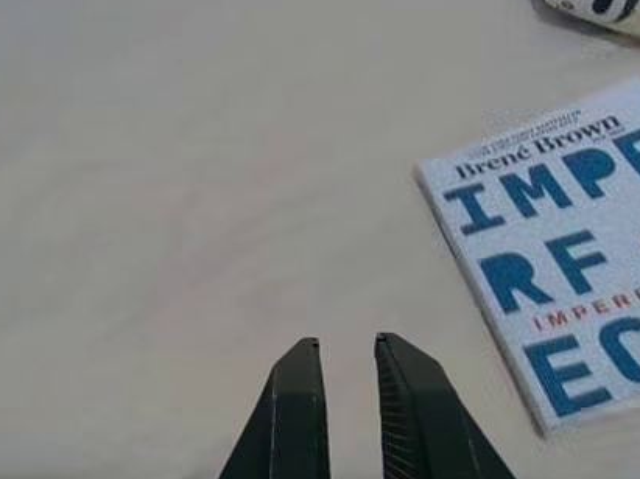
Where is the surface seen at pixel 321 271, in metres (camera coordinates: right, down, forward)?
(0.001, 0.018, 0.351)

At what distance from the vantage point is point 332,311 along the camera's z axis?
1.081ft

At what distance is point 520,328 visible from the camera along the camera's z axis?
0.31 m

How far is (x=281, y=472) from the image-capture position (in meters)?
0.07

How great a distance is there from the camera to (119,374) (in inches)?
12.24

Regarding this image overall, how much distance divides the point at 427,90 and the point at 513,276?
7.19 inches

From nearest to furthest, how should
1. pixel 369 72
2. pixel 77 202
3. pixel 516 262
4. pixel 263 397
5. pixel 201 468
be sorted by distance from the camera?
pixel 263 397 → pixel 201 468 → pixel 516 262 → pixel 77 202 → pixel 369 72

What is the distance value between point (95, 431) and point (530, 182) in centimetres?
27.8

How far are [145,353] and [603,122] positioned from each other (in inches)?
11.96

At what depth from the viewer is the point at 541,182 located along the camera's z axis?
1.249ft

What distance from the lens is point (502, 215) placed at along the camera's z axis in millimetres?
369

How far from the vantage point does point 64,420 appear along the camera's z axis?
0.29m

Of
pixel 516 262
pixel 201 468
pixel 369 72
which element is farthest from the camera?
pixel 369 72

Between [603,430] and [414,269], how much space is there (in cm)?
12.1

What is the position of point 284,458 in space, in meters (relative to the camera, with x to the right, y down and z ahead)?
(-0.004, 0.026, 0.073)

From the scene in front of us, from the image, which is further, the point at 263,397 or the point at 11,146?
the point at 11,146

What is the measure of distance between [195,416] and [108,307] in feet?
0.30

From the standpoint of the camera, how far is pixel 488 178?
392mm

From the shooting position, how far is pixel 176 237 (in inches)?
14.90

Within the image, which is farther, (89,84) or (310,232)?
(89,84)

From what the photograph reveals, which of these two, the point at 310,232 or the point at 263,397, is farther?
the point at 310,232

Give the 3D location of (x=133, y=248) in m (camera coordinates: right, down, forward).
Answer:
(-0.112, 0.005, 0.374)

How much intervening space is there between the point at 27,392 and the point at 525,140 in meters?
0.33
